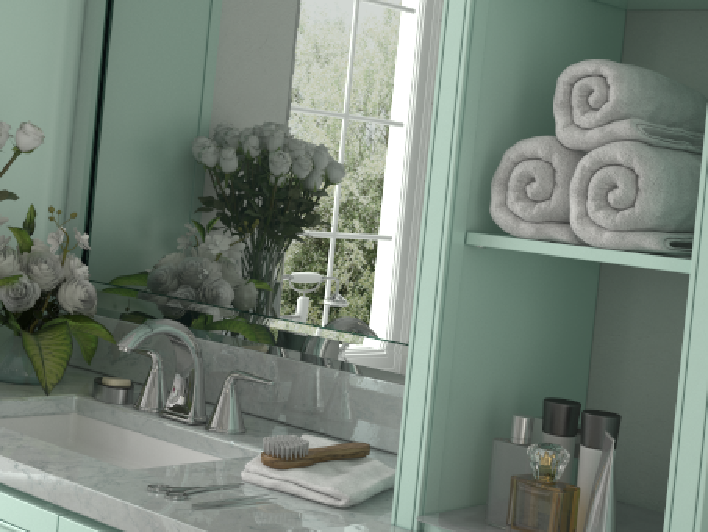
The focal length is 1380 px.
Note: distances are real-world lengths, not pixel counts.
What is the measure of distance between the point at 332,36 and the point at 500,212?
905 millimetres

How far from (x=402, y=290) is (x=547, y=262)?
1.53 ft

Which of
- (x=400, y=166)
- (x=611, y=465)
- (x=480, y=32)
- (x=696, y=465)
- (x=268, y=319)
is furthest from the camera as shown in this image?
(x=268, y=319)

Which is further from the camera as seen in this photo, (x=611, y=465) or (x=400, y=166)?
(x=400, y=166)

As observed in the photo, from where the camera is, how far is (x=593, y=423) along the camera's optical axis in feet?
6.66

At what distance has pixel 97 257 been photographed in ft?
10.8

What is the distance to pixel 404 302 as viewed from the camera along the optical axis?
268cm

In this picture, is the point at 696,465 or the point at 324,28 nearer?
the point at 696,465

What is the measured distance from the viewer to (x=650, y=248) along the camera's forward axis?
190 cm

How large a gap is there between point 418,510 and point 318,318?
79 centimetres

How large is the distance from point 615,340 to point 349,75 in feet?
2.60

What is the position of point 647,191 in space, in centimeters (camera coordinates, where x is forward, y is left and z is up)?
(191, -40, 10)

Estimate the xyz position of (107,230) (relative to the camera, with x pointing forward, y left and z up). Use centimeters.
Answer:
(328, 59, 8)

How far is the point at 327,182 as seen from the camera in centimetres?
281

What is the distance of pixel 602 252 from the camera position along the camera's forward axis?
1939 mm

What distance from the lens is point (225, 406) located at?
107 inches

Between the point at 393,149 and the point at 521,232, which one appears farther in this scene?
the point at 393,149

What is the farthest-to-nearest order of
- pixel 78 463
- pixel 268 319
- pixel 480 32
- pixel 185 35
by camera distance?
pixel 185 35 > pixel 268 319 > pixel 78 463 > pixel 480 32

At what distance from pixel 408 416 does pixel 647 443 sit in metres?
0.47

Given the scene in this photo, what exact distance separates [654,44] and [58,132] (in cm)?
157

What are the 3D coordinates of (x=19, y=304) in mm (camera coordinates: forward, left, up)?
(2918, 708, -81)

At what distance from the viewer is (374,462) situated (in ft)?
7.86

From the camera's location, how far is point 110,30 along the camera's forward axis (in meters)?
3.29
